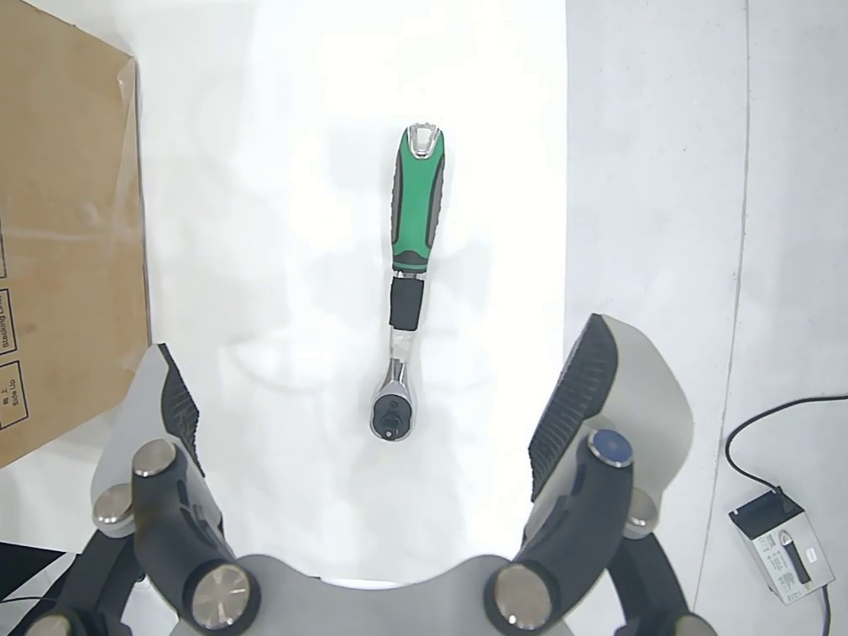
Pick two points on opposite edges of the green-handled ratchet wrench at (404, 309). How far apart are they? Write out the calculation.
Physical size ≈ 19.8 cm
Edges: (390, 440), (424, 124)
Size in pixels = sqrt((424 - 390)^2 + (440 - 124)^2) = 318 px
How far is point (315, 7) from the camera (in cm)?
24.0
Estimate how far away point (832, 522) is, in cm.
84.6
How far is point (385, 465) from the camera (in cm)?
30.6
